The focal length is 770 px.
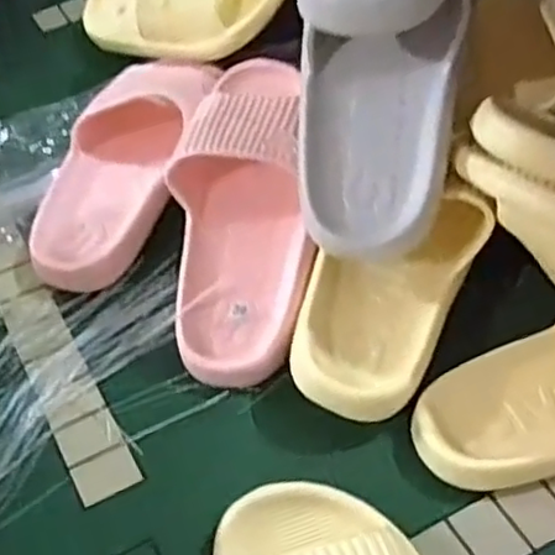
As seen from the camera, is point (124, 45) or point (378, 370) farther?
point (124, 45)

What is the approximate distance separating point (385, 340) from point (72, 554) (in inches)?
9.01

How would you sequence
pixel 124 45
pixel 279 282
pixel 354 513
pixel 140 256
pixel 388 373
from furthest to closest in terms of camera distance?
pixel 124 45 > pixel 140 256 > pixel 279 282 > pixel 388 373 > pixel 354 513

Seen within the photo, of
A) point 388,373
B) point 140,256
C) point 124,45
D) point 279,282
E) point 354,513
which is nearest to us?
point 354,513

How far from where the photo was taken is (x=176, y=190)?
21.25 inches

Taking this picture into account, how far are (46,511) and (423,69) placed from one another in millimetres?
360

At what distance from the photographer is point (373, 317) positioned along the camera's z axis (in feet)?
1.62

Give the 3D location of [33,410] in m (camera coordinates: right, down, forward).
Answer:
(-0.161, 0.088, 0.493)

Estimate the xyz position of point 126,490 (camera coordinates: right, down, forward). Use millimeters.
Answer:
(-93, 130, 458)

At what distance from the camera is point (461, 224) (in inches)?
20.69

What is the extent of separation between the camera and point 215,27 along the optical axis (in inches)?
25.02

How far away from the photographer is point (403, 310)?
19.57 inches

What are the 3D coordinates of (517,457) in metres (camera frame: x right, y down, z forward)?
(0.138, 0.104, 0.442)

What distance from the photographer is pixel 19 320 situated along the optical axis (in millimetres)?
543

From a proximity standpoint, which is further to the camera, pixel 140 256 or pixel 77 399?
pixel 140 256

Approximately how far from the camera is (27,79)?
2.560 ft

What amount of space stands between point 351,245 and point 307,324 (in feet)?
0.18

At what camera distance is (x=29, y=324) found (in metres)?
0.54

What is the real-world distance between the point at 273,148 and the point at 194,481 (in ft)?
0.73

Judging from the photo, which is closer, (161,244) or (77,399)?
(77,399)

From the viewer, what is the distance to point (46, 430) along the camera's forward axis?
484 millimetres

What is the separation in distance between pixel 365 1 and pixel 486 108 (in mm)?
101

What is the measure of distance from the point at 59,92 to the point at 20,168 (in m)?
0.17
